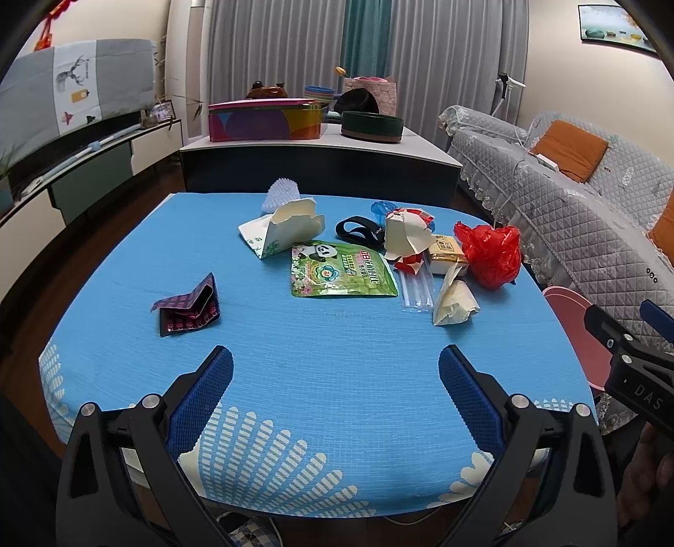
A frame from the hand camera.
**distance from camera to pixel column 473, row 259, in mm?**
That's 296 millimeters.

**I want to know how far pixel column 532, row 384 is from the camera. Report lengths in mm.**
The camera is 197 millimeters from pixel column 532, row 384.

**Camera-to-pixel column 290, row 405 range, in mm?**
182 millimeters from the camera.

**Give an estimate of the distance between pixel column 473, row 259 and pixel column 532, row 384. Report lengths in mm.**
Roughly 170 millimeters.

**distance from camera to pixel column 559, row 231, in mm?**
I'd say 634 millimeters.

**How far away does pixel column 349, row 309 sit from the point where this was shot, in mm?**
Maybe 269 millimeters.

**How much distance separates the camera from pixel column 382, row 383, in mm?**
Depth: 204 millimeters.

